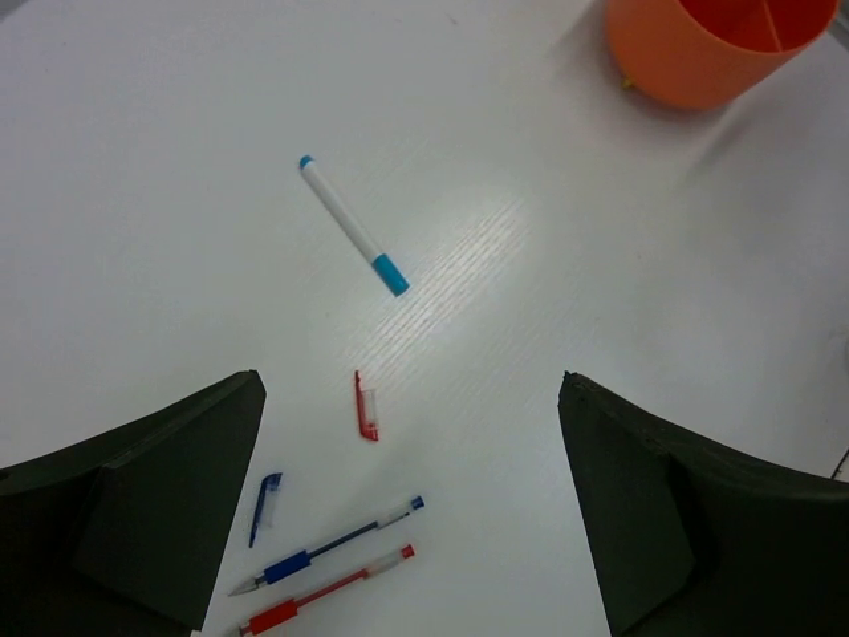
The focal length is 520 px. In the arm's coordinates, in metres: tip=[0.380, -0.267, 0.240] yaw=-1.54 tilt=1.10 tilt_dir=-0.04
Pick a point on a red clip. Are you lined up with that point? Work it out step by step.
Red clip: at (366, 418)
Going straight down, the gripper lands at: (375, 415)
Error right in the image ≈ -0.006 m
Error up in the image ≈ -0.002 m
Image right, in the arm's axes = (cos(yaw), sin(yaw)) = (cos(-1.54), sin(-1.54)) = (0.031, -1.000)
Image up, in the arm's axes = (-sin(yaw), cos(yaw)) = (1.000, 0.031)
Move = error right × image right + error up × image up = -0.006 × (0.031, -1.000) + (-0.002) × (1.000, 0.031) = (-0.002, 0.006) m
Target = tip + move = (0.380, -0.267) + (-0.002, 0.006) = (0.378, -0.261) m
Length of the move = √((-0.002)² + 0.006²) = 0.006 m
Lined up (within 0.02 m)? 0.006 < 0.02, so yes
